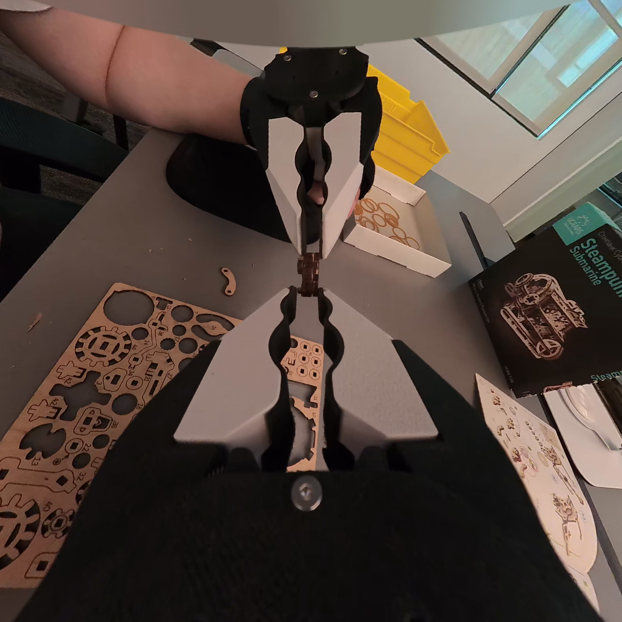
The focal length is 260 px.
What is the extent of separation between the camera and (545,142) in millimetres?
2556

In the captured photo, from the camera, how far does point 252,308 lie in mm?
245

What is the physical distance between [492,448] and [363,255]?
32.2cm

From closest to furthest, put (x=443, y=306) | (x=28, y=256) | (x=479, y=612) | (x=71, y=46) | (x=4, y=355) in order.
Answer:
(x=479, y=612) → (x=4, y=355) → (x=71, y=46) → (x=28, y=256) → (x=443, y=306)

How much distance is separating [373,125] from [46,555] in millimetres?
296

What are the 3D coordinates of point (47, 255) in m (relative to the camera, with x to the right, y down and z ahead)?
(-0.195, -0.041, 0.193)

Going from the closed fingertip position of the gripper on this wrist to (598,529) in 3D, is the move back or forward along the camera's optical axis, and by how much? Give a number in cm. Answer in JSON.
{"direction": "forward", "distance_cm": 14.4}

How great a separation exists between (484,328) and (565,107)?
340.2 cm

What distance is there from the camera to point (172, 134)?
31.4 cm

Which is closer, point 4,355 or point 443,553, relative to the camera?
point 443,553

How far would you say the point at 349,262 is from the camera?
0.341 meters

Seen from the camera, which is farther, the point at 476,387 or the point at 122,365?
the point at 476,387

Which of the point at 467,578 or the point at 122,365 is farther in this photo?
the point at 122,365

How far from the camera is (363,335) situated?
0.318 ft

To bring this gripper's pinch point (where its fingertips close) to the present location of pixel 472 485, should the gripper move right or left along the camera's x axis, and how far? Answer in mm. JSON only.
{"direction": "right", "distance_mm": 36}

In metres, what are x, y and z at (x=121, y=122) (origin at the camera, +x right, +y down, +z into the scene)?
(-0.522, -0.518, 0.718)

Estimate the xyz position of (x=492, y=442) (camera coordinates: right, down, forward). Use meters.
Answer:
(0.043, 0.032, 0.063)

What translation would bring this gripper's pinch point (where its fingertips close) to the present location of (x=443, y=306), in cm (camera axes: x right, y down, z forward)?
(19.9, 0.6, 23.3)

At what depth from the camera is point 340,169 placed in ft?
0.548

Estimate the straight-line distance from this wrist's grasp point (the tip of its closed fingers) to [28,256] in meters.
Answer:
0.346

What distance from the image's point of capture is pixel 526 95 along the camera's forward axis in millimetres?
2315

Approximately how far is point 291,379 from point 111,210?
0.718 ft

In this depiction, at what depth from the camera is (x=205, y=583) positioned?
0.131 feet

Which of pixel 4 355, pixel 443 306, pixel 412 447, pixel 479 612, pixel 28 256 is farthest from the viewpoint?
pixel 443 306

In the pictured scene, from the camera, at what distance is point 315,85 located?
0.182 m

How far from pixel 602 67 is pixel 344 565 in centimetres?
380.4

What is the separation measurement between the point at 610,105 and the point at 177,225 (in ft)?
12.443
